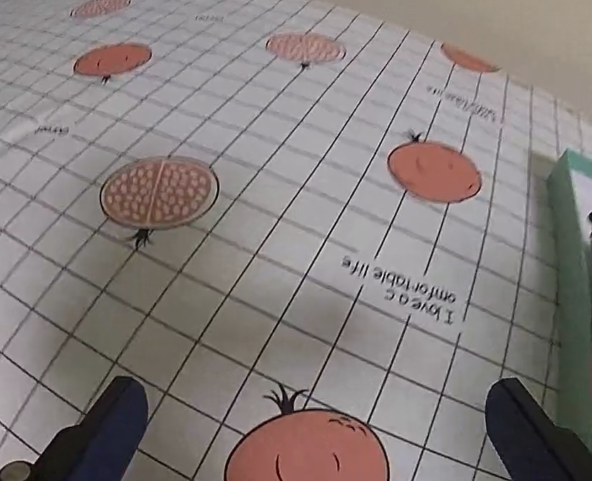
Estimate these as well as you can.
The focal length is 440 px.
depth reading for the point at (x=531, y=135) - 34.3 cm.
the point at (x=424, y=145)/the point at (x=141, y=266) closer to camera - The point at (x=141, y=266).
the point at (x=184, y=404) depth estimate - 18.1 cm.
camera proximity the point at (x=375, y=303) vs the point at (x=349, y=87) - The point at (x=375, y=303).
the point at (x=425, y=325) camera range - 21.8 cm.
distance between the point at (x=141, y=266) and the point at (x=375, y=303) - 12.5 cm.
